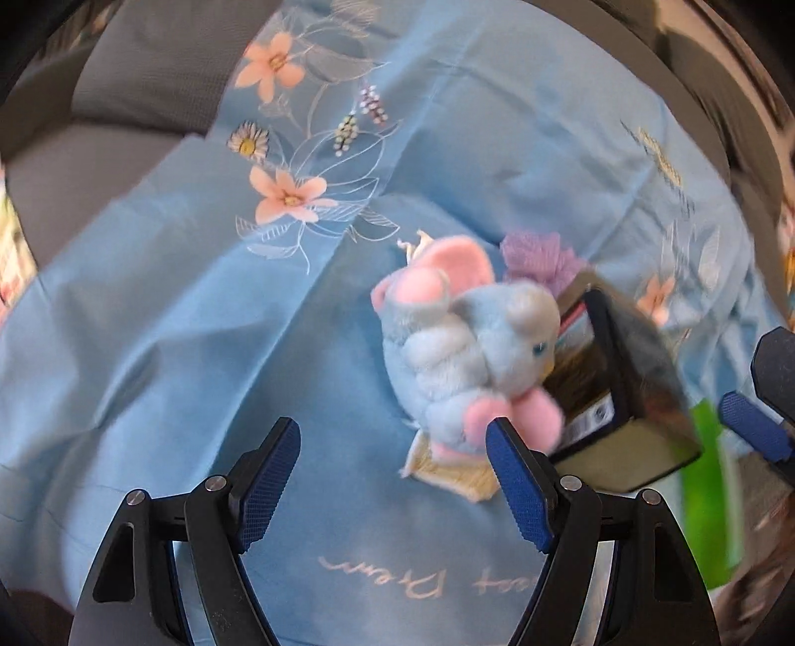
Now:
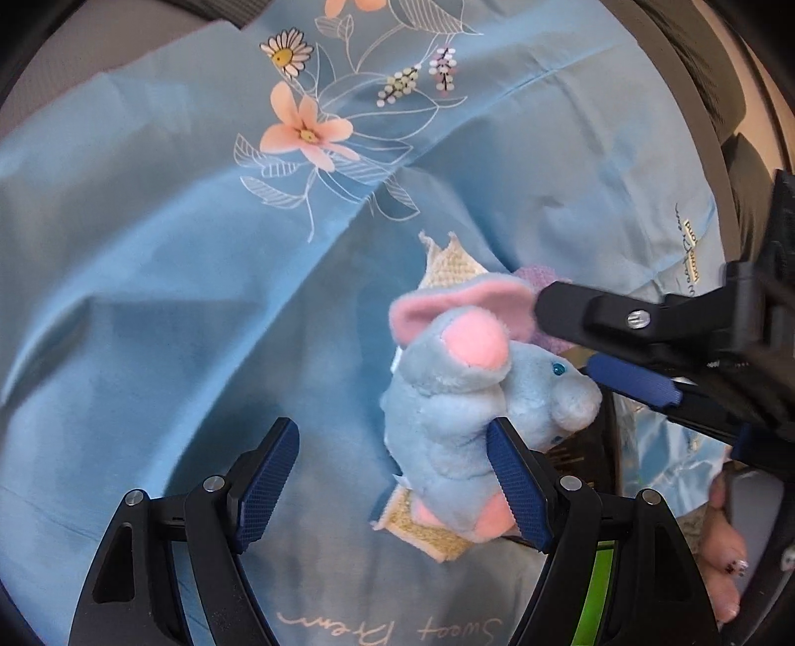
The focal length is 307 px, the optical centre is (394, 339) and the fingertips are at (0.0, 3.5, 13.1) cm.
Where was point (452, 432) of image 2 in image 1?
[424, 361]
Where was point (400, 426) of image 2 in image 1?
[396, 378]
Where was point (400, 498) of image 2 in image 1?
[420, 445]
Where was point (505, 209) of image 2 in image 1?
[472, 196]
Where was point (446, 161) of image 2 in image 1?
[410, 178]
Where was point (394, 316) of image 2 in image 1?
[374, 299]
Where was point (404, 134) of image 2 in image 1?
[367, 171]
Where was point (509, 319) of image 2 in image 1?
[464, 271]
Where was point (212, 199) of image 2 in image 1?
[231, 265]
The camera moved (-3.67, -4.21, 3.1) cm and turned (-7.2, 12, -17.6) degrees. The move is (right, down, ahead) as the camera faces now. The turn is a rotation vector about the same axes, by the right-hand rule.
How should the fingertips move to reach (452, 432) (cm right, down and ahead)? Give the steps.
In image 1: (424, 361)
Lens distortion: small
Corrected for the turn = (424, 361) rotated by (7.2, -12, 17.6) degrees = (358, 321)
Disparity in y = 321 - 432 = -111 px
Pixels from centre = 321 - 339 = -18 px
Depth = (focal length * move down - pixels from centre * move ahead) / disparity = (307 * (-4.21) - (-18) * 3.1) / (-111) = (-1292.47 - (-55.8)) / (-111) = -1236.67 / (-111) = 11.1 cm
Right of the camera ~ 2.2 cm
Down from the camera ~ 3.5 cm
Offset = (right, down, depth) - fingertips = (2.2, 3.5, 11.1) - (0.0, 3.5, 13.1) = (2.2, 0.0, -2.0) cm
Between the fingers? maybe
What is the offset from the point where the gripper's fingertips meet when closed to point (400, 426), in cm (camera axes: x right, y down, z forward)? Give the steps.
In image 1: (396, 378)
Lens distortion: small
Corrected for the turn = (396, 378) rotated by (7.2, -12, 17.6) degrees = (326, 329)
Disparity in y = 329 - 426 = -97 px
Pixels from centre = 329 - 339 = -10 px
Depth = (focal length * move down - pixels from centre * move ahead) / disparity = (307 * (-4.21) - (-10) * 3.1) / (-97) = (-1292.47 - (-31)) / (-97) = -1261.47 / (-97) = 13.0 cm
Right of the camera = (x - centre x) * depth / focal length = (400 - 394) * 13.0 / 307 = 0.3 cm
Down from the camera = (y - centre y) * depth / focal length = (426 - 339) * 13.0 / 307 = 3.7 cm
Offset = (right, down, depth) - fingertips = (0.3, 3.7, 13.0) - (0.0, 3.5, 13.1) = (0.3, 0.2, -0.1) cm
Between the fingers? yes
